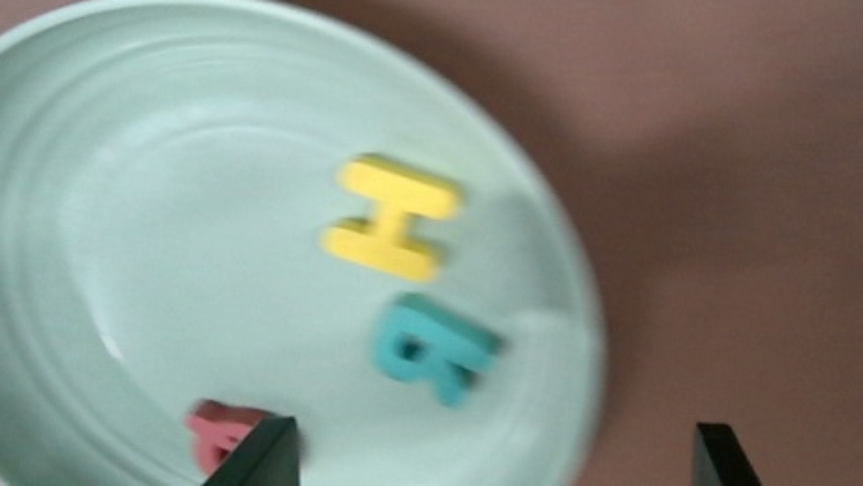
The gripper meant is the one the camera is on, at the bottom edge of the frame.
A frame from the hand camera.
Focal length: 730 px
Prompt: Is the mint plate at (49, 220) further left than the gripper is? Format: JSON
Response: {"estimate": true}

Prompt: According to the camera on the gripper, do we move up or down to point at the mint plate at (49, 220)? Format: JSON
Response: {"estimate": "up"}

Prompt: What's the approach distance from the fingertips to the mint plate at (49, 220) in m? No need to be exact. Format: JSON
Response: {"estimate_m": 0.06}

